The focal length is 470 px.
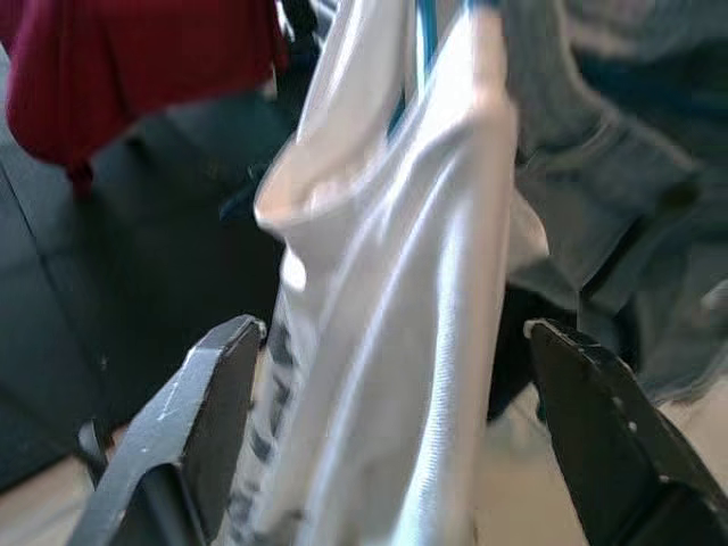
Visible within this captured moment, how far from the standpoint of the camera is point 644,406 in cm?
7.3

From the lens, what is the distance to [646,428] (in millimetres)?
69

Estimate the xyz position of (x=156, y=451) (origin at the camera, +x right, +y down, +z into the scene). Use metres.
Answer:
(-0.030, 0.026, 0.065)

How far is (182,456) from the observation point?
6.4cm

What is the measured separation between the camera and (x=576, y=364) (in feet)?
0.290

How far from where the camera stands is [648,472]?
6.5 centimetres

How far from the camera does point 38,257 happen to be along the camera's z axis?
900 mm

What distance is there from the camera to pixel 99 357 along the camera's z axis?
0.837 metres

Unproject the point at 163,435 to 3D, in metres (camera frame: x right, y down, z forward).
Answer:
(-0.030, 0.024, 0.067)

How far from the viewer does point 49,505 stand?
32.04 inches

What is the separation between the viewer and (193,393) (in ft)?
0.244

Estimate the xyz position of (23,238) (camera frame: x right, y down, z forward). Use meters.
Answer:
(-0.689, -0.060, 0.915)
